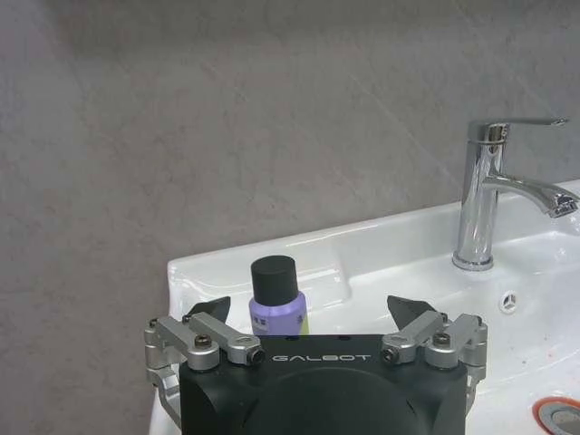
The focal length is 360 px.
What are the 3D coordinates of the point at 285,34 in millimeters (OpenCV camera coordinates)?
(-6, -216, 408)

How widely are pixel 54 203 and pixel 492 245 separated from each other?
57.7cm

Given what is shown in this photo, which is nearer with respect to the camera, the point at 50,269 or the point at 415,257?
the point at 50,269

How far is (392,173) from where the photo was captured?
49.1 centimetres

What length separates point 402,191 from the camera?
0.503 m

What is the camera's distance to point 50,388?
454 millimetres

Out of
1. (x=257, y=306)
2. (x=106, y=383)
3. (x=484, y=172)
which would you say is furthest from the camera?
(x=106, y=383)

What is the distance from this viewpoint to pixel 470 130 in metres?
0.422

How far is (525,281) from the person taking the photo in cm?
44.3

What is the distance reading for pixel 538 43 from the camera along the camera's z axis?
494mm

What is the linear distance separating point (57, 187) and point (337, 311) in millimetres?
344

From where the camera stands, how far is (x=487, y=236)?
46.0 centimetres

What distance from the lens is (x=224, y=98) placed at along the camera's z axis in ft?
1.344

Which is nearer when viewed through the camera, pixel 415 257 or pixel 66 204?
pixel 66 204

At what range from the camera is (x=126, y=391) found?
481 millimetres

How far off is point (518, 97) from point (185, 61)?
46.1 cm

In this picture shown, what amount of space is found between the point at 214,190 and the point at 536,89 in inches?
18.98

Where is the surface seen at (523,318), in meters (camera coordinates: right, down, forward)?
(0.293, 0.120, 0.444)

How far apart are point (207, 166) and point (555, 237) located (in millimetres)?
516

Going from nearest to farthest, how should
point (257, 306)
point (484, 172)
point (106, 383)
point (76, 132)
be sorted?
point (257, 306) < point (76, 132) < point (484, 172) < point (106, 383)

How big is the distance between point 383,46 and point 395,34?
2.1 cm

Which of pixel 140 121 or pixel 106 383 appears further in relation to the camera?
pixel 106 383

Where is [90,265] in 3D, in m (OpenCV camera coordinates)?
(-0.238, 0.050, 0.423)
